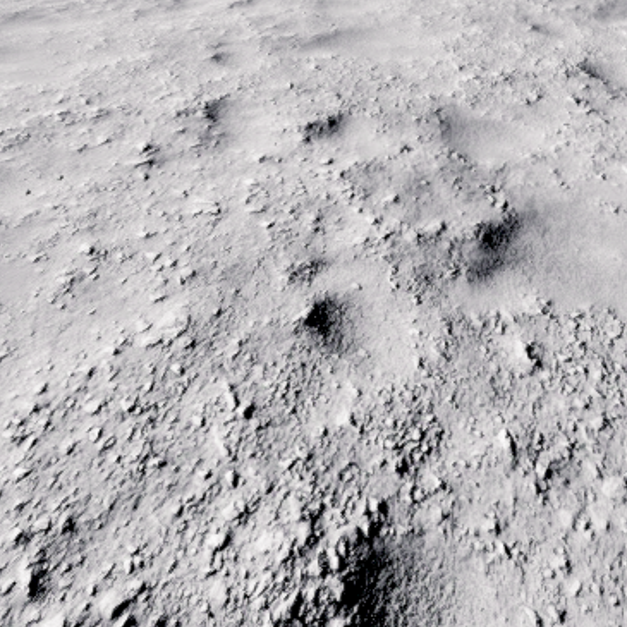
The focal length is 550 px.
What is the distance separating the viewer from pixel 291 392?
2.71 metres

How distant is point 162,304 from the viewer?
3.12 meters

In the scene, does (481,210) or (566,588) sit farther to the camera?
(481,210)

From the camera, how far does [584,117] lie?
192 inches

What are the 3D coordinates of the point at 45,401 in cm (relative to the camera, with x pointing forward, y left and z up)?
(268, 122, -38)

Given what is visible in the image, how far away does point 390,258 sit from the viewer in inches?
135

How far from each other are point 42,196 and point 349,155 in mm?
2281

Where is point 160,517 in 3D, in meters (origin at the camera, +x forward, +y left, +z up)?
(2.30, 0.58, -0.76)

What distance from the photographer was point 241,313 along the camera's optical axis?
3.07m

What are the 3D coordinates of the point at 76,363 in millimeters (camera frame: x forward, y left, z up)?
(2832, 1154, -219)

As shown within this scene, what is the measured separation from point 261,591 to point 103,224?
2491mm

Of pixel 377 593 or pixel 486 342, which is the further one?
pixel 486 342

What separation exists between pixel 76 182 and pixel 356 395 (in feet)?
8.80

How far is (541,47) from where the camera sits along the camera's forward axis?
241 inches

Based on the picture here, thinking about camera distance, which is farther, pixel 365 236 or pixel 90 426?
pixel 365 236

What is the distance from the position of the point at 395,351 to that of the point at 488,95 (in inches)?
143

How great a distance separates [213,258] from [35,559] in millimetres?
1754

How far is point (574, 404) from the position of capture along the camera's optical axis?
2701 millimetres

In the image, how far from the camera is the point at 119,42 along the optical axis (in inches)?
245

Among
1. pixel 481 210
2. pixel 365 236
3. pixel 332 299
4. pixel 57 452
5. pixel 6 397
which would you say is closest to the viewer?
pixel 57 452

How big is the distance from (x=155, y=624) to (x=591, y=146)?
4.56 m

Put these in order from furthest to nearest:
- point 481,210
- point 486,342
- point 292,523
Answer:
point 481,210 → point 486,342 → point 292,523

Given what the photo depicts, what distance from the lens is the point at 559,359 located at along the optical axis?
2.89 m
